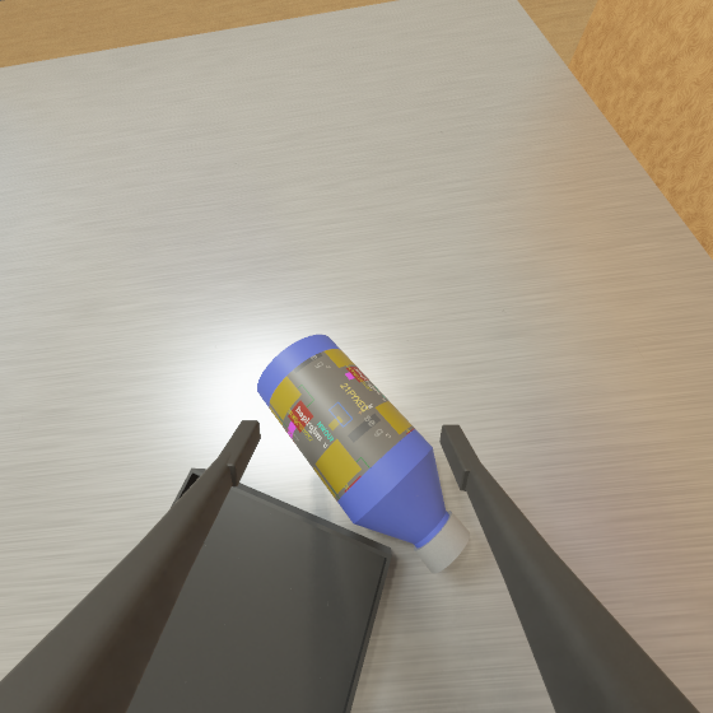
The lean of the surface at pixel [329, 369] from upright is 65 degrees.
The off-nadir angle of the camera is 24 degrees.
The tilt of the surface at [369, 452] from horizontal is 0 degrees.
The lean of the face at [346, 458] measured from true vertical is 69 degrees.
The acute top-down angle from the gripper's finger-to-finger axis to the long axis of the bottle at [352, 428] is 48 degrees.
